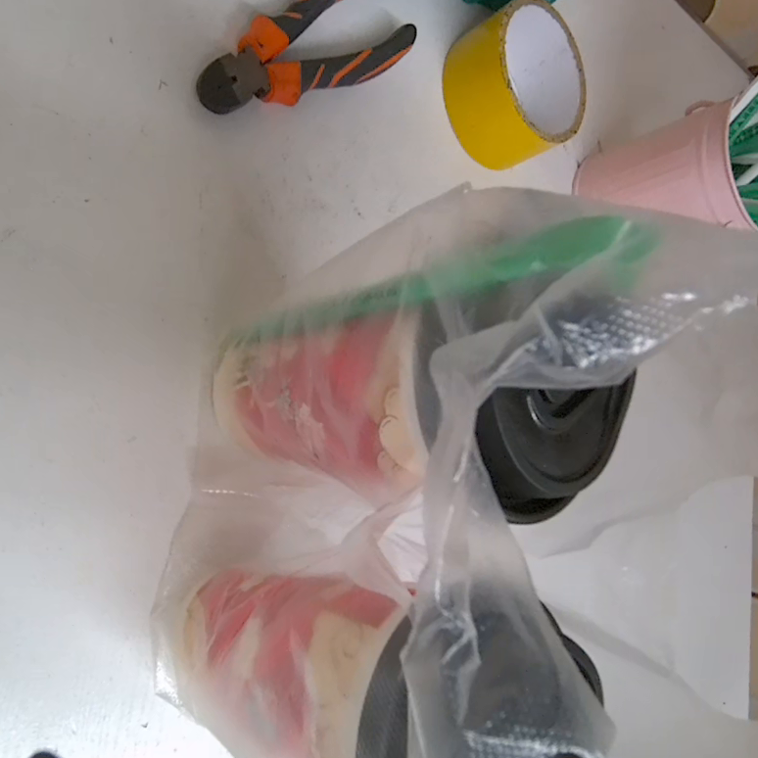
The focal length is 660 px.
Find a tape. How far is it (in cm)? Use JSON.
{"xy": [511, 67], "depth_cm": 43.6}
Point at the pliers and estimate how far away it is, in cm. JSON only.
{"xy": [244, 74], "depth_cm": 33.8}
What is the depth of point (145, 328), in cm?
31.6
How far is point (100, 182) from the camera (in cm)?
30.7
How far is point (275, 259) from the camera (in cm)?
35.9
